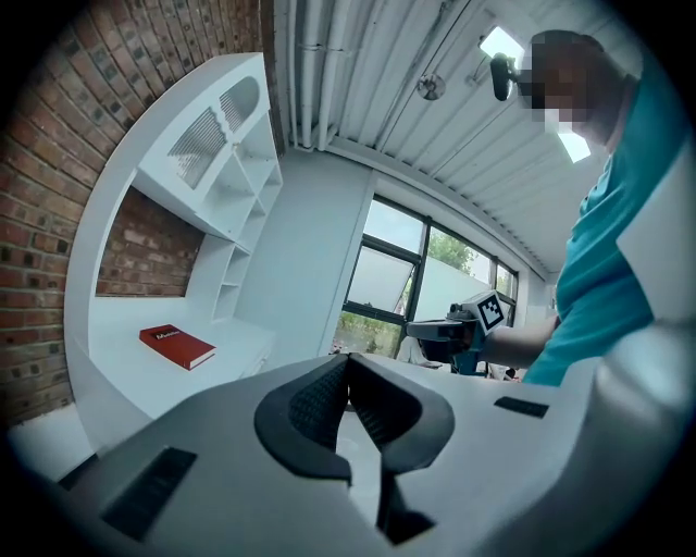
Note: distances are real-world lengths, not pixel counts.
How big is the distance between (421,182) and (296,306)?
204.0 centimetres

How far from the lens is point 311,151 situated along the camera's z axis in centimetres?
148.9

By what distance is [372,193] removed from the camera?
5.729 ft

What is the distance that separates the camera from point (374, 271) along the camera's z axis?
6.793 feet

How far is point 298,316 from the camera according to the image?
4.785ft

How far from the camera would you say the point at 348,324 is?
1963 millimetres

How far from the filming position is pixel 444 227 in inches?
90.40

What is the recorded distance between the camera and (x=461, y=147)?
1.247m

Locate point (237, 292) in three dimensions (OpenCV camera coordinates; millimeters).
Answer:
(-810, 114, 1080)

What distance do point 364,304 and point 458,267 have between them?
1663 mm

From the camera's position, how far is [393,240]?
6.920 ft

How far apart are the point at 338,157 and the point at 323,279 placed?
147.7 cm

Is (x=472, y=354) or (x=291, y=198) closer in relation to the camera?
(x=472, y=354)

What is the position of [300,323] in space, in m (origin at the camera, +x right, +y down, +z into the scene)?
(-0.430, 0.436, 1.457)

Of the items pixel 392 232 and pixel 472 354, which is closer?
pixel 472 354

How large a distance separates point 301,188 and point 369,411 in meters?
1.872

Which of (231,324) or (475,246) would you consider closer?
(231,324)

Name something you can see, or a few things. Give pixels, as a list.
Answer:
- red book (177,346)
